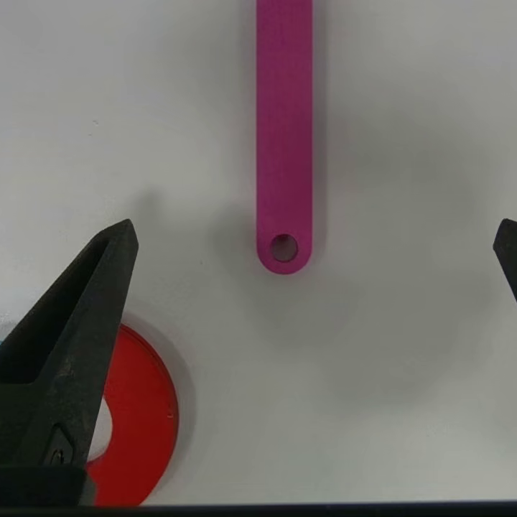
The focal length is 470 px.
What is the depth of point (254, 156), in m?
0.161
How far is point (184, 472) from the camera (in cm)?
15.9
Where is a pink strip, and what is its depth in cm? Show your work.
Pixel: (279, 194)
Opposite edges: (257, 137), (311, 137)
Apparent size = 311 - 257 = 54 px
Real size ~ 1.7 cm
Depth = focal length * real size / apparent size = 470 * 1.7 / 54 = 14.8 cm
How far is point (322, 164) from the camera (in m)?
0.159
